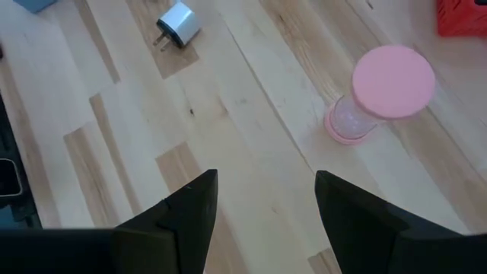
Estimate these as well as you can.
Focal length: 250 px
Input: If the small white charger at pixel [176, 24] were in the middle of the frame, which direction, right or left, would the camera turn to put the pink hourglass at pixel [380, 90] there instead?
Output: right
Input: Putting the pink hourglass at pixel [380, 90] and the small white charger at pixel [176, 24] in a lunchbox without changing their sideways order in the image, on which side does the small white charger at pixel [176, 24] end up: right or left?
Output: left
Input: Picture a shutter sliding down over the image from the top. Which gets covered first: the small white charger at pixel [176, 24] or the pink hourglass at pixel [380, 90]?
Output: the small white charger
